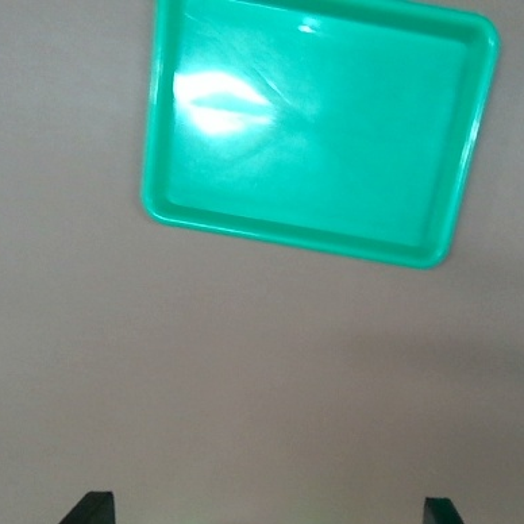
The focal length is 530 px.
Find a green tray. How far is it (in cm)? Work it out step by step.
Pixel: (315, 122)
Edges: (152, 89), (472, 145)
Span in pixels = √((472 - 152)² + (145 - 89)²) = 325 px
True span ≈ 33.4 cm
Depth = focal length × true span / span in pixels = 530 × 33.4 / 325 = 54.5 cm
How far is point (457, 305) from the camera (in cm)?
61.5
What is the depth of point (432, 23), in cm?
51.2
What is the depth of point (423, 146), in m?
0.562
